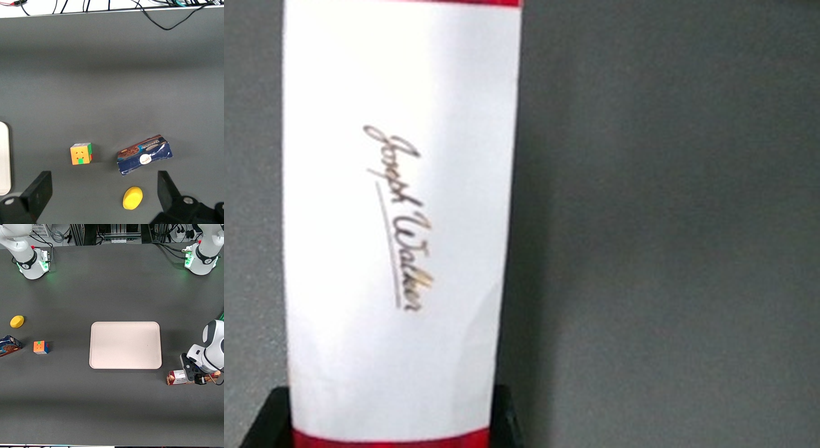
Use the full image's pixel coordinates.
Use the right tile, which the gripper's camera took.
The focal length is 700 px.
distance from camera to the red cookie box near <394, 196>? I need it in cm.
10.9cm
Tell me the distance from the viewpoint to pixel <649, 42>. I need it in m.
0.194m
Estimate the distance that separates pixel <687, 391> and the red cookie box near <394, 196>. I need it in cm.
12.6cm
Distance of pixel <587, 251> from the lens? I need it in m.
0.199m
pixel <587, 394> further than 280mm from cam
No
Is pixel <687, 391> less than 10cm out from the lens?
No
